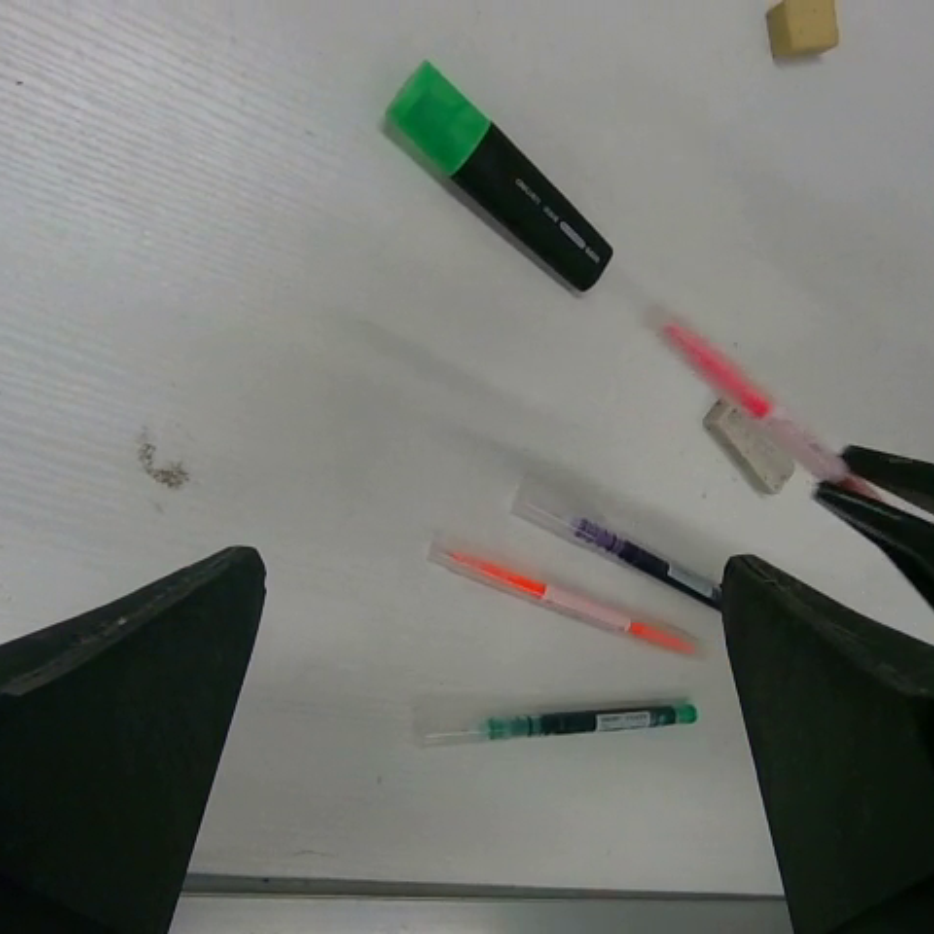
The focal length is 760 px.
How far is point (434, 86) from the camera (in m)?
0.272
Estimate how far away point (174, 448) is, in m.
0.259
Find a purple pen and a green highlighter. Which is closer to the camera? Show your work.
Purple pen: at (613, 547), depth: about 33.5 cm
Green highlighter: at (495, 176), depth: about 28.7 cm
Comparison: 28.7 < 33.5
Closer: green highlighter
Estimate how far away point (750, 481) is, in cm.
37.6
